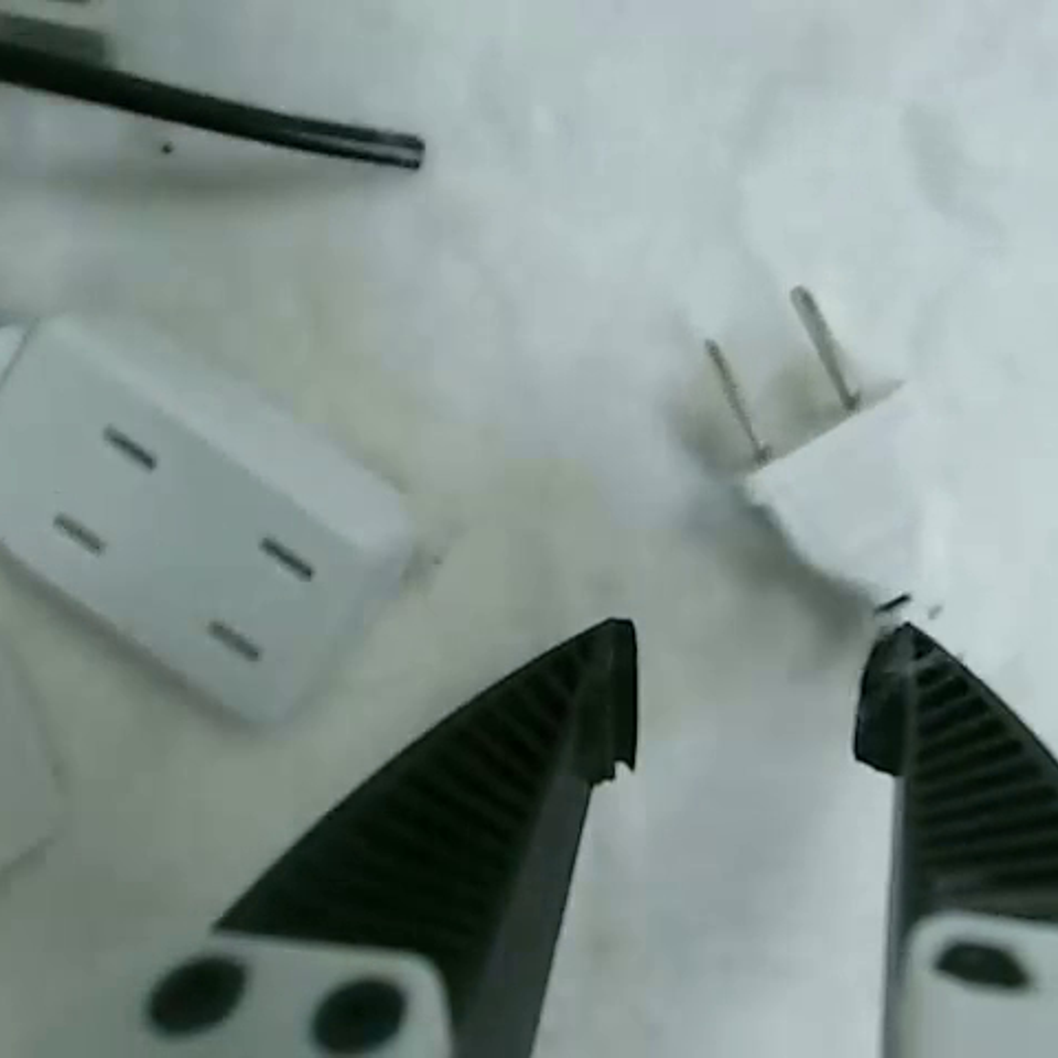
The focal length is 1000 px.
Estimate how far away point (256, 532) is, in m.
0.13
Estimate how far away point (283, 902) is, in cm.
8.4
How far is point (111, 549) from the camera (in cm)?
13.6
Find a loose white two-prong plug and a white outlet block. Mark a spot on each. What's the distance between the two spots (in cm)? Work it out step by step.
Loose white two-prong plug: at (840, 468), depth ≈ 13.0 cm
White outlet block: at (186, 519), depth ≈ 13.4 cm
Difference across the image ≈ 8.7 cm
Depth difference = 13.4 − 13.0 = 0.4 cm
Distance = √(difference across the image² + depth difference²) = √(8.7² + 0.4²) = 8.7 cm
